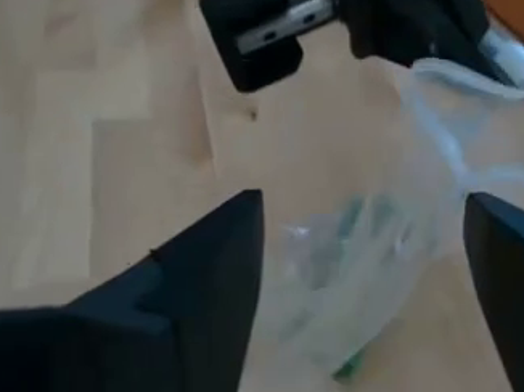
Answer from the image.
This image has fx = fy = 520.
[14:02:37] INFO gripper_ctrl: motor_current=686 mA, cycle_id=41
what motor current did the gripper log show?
The logged motor current was 686 mA.
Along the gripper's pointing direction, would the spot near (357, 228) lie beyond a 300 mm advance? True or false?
False
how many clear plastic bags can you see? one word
One
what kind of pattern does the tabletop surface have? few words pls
light wood grain
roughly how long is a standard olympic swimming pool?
50 metres
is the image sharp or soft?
It's soft and a bit blurry overall.
